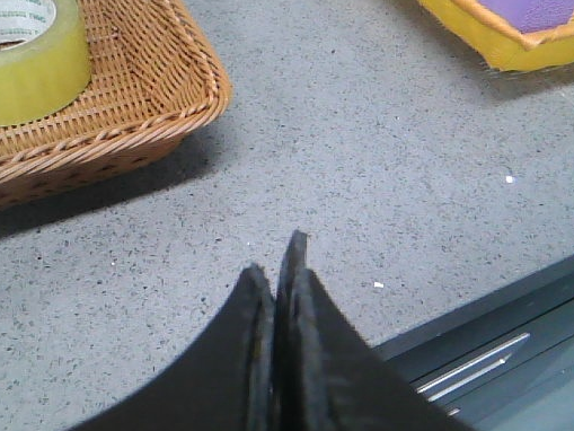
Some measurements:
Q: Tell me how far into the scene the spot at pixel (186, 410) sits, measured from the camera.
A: 6.3 centimeters
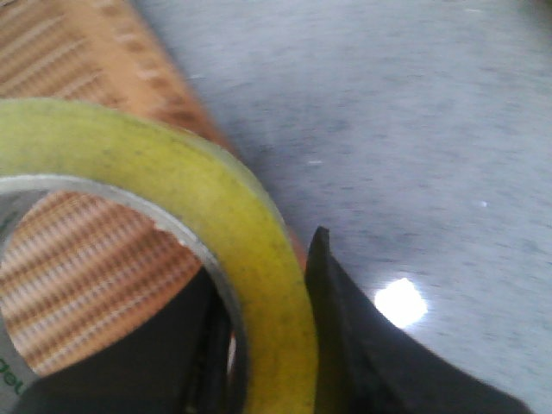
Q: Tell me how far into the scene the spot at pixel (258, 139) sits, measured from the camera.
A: 26.6 centimeters
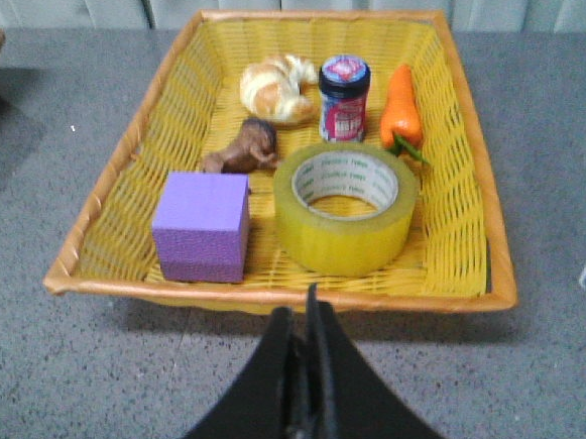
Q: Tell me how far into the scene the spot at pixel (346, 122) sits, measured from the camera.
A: 47.0 centimeters
